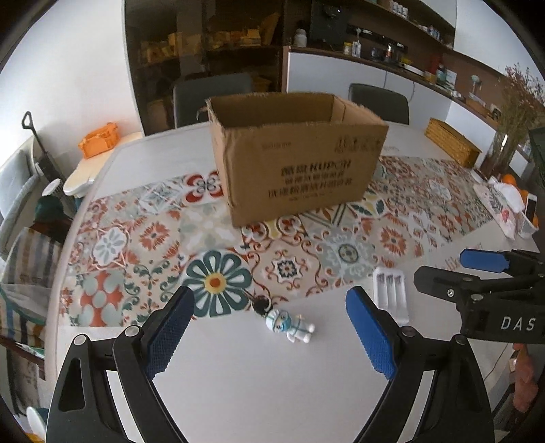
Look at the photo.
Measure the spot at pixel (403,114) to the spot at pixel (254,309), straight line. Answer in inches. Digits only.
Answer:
40
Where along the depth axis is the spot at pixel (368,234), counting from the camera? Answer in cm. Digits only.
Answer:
30
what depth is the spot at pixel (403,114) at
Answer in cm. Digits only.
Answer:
72
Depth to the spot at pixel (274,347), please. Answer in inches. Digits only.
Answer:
8
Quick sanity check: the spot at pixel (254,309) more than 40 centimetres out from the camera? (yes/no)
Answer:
no
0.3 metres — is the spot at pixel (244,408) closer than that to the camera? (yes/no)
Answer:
yes
